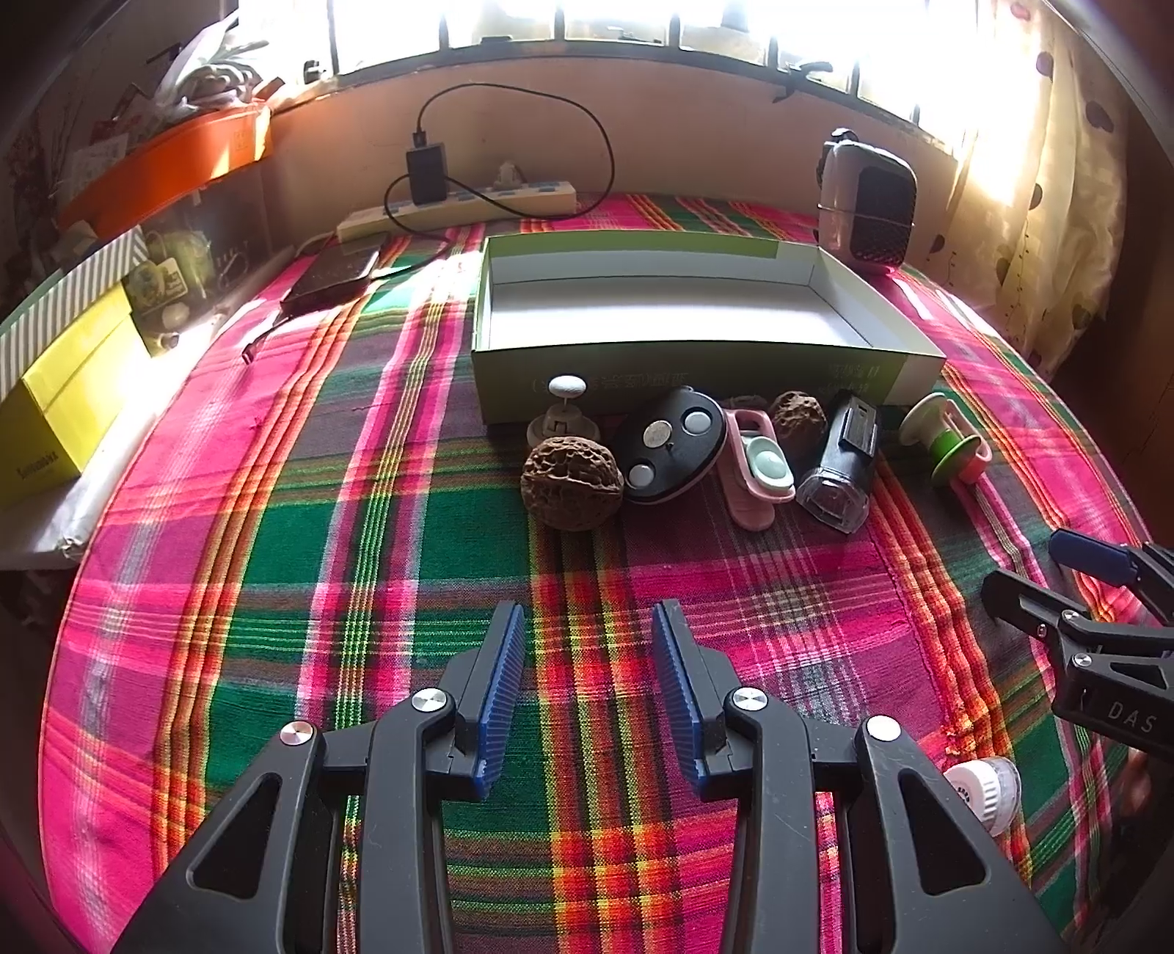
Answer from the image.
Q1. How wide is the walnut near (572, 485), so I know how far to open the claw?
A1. roughly 3.1 cm

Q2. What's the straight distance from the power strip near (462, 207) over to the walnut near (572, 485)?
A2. roughly 39.6 cm

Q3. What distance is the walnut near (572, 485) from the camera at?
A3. roughly 13.2 cm

